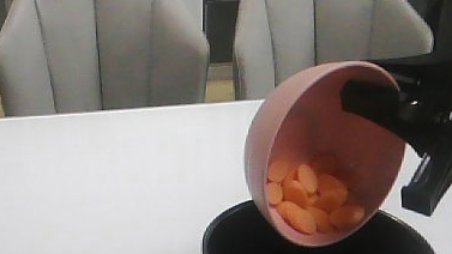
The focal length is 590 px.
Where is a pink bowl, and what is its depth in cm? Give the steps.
Pixel: (301, 121)
Edge pixels: (312, 68), (336, 241)
Apparent span = sqrt((336 - 312)^2 + (241 - 68)^2) = 175 px
Physical span: about 12.3 cm
Depth = focal length * physical span / apparent span = 590 * 12.3 / 175 = 41.5 cm
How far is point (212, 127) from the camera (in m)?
0.89
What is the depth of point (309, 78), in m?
0.38
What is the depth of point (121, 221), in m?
0.65
